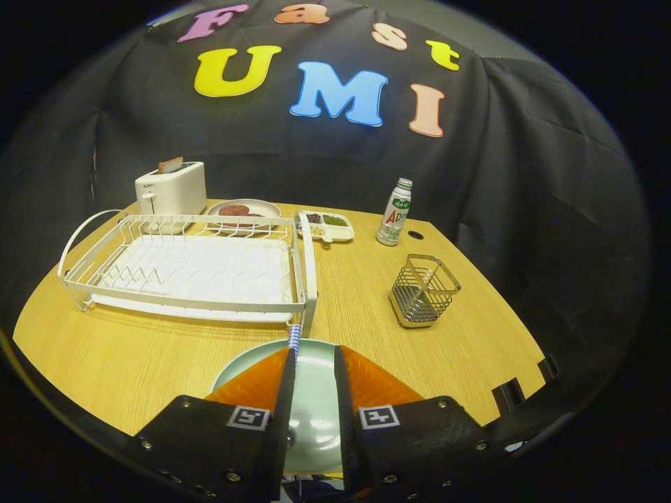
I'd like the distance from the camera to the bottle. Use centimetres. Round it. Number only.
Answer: 56
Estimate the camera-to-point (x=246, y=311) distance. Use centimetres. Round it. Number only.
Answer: 25
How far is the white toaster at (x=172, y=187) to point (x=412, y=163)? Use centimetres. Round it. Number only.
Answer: 86
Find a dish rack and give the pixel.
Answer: (x=195, y=269)
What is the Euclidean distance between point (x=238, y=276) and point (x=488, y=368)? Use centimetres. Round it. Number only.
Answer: 48
